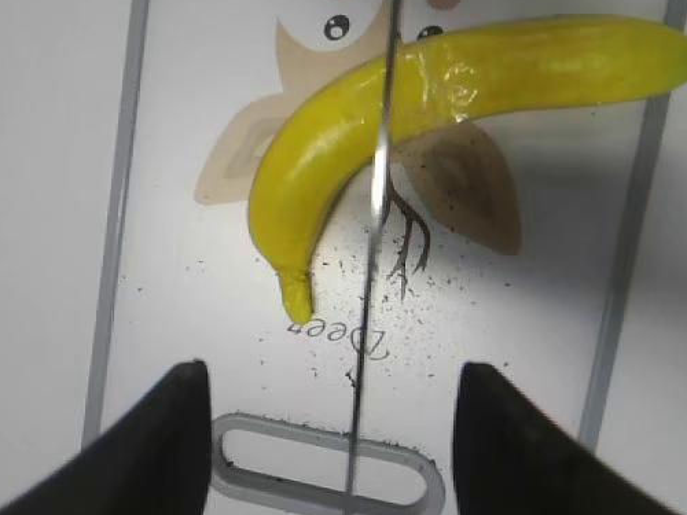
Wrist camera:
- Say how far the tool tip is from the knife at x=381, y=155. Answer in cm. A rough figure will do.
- 16 cm.
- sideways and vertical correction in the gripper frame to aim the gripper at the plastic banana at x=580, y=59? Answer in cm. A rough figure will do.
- 9 cm to the right, then 5 cm up.
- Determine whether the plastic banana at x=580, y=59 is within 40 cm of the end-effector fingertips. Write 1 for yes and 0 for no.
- 1
